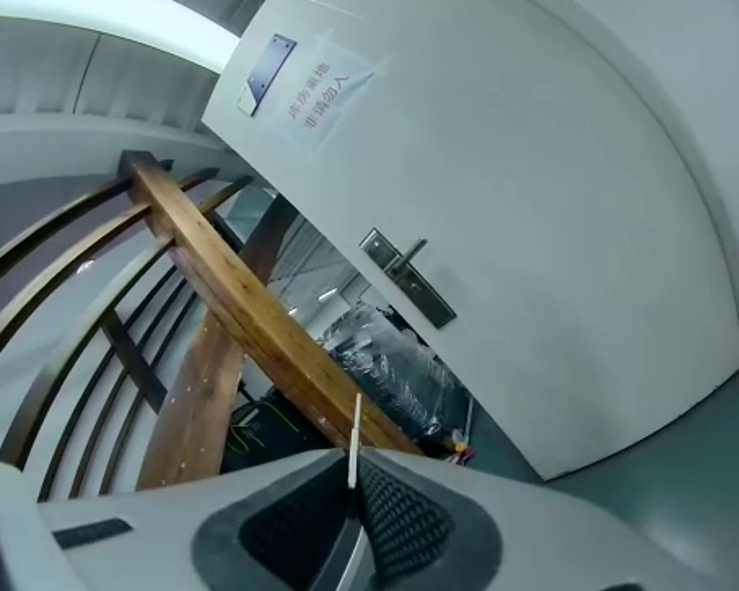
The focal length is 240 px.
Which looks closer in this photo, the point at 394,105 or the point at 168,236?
the point at 394,105

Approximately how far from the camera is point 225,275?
2.517 ft

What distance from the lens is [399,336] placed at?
1.639m

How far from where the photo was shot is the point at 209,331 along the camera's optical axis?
29.41 inches

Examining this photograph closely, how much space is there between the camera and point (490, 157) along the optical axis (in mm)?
534

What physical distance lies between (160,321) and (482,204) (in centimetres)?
256.7

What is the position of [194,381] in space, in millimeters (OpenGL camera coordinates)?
(-516, -242, -593)

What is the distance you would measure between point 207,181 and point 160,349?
143.4 cm

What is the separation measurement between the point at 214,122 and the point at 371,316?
1.295 metres

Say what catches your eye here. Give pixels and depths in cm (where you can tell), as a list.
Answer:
- key [355,440]
- lock plate [411,280]: 69.8 cm

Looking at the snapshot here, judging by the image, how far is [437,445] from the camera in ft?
4.094

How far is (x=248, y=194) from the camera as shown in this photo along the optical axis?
3.627 metres

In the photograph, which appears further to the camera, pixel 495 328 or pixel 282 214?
pixel 282 214

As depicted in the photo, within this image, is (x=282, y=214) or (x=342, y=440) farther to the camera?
(x=282, y=214)

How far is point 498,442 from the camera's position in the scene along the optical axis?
111.3 centimetres

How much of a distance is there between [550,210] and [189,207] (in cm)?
123.0

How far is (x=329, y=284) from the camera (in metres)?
4.366

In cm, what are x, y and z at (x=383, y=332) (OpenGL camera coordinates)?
(8.7, -22.9, -150.2)
